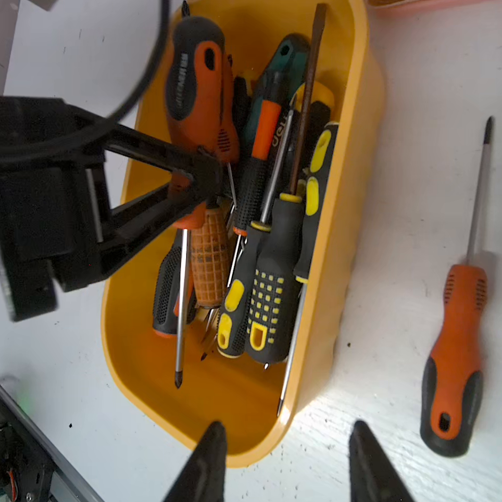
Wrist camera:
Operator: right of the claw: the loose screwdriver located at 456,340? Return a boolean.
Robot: True
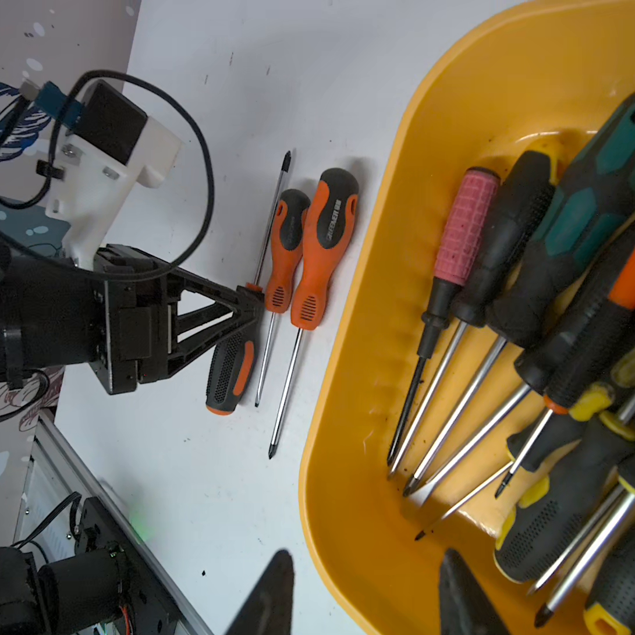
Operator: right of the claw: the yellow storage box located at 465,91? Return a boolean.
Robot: True
